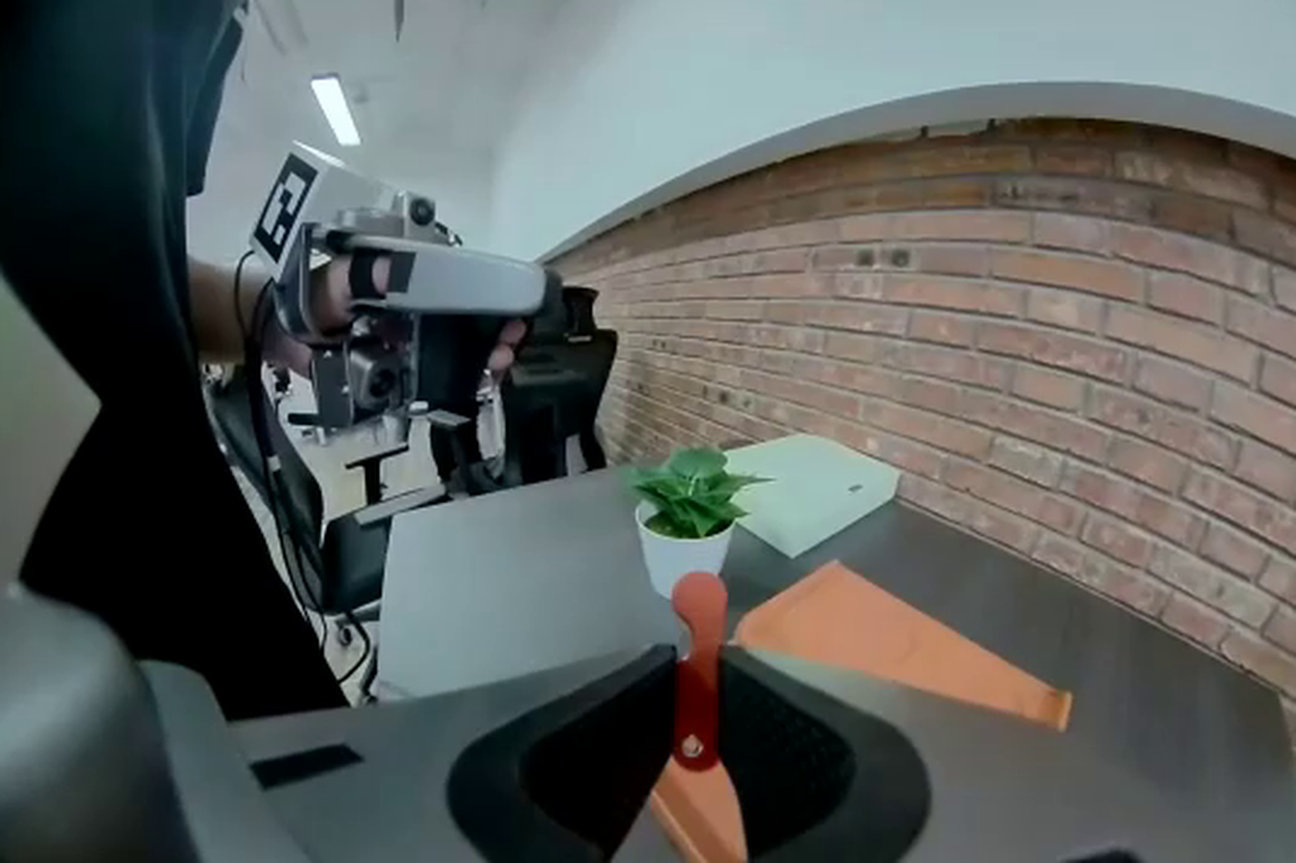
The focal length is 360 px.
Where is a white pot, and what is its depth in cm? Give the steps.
Pixel: (670, 557)
Edge pixels: (641, 546), (718, 567)
Size in pixels = √((718 − 641)² + (567 − 546)²) = 80 px
Physical size ≈ 8.6 cm
Distance from the camera = focal length × physical size ÷ size in pixels = 360 × 8.6 ÷ 80 = 38.7 cm
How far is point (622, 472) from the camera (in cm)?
74.1
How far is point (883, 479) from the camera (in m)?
0.624
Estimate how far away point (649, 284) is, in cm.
128.3
